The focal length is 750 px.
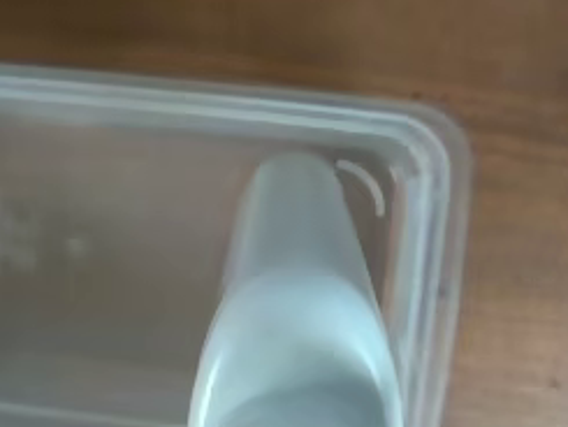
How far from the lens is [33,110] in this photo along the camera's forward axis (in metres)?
0.358

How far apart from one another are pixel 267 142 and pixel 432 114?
0.250 feet

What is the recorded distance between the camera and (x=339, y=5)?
0.349 meters

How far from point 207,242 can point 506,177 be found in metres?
0.140

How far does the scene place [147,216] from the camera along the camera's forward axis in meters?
0.356

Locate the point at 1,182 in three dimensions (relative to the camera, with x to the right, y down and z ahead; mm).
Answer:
(-137, -15, 360)

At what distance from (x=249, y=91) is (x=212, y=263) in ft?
0.269

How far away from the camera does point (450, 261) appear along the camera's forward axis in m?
0.347

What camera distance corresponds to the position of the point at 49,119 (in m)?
0.358

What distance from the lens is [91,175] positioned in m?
0.357

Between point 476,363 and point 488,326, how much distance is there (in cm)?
1.8

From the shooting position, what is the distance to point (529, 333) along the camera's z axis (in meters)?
0.348

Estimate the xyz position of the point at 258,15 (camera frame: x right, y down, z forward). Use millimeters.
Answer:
(-12, -91, 351)

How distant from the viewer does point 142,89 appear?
355 mm

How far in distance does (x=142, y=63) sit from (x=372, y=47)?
107 mm

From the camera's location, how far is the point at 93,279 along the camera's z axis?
1.175 feet

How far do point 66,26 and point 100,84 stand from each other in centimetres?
3.2

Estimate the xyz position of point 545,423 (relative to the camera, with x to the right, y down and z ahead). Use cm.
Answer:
(12.1, 9.7, 34.8)
